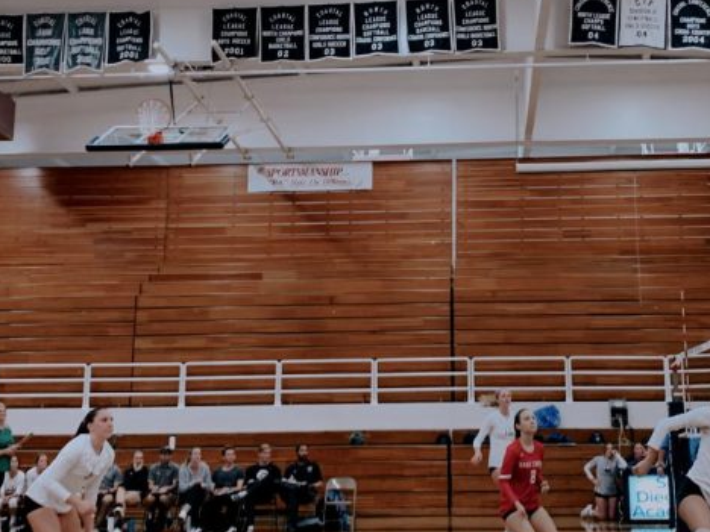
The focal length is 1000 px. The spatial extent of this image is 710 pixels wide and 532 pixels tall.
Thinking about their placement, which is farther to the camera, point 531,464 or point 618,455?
point 618,455

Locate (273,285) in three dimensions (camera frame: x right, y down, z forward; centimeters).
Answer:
(-167, 40, 2126)

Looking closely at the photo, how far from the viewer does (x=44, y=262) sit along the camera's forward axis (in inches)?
893

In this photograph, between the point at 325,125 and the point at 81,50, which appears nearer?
the point at 81,50

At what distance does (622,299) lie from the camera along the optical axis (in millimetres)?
19960

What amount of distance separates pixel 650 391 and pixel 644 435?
904 mm

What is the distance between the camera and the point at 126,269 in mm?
22415

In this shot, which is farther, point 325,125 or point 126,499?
point 325,125

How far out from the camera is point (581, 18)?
51.0 ft

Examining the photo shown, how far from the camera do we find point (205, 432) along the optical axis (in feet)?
61.9

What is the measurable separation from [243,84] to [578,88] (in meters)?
6.65

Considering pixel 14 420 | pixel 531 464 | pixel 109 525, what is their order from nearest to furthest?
pixel 531 464
pixel 109 525
pixel 14 420

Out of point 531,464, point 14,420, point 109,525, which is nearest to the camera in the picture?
point 531,464

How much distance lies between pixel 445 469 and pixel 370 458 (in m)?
1.38

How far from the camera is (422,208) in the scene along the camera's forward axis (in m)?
21.8

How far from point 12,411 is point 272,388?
15.6 feet

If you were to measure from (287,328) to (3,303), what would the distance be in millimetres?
5943

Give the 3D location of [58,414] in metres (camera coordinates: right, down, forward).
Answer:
(-5.44, 2.73, 19.33)

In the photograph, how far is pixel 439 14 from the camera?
16065 mm

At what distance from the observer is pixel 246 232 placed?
73.4 feet

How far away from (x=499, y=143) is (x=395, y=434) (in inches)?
238

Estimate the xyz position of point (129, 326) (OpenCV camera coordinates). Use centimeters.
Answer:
(-455, 121, 2103)

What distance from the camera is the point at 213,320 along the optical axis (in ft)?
68.7
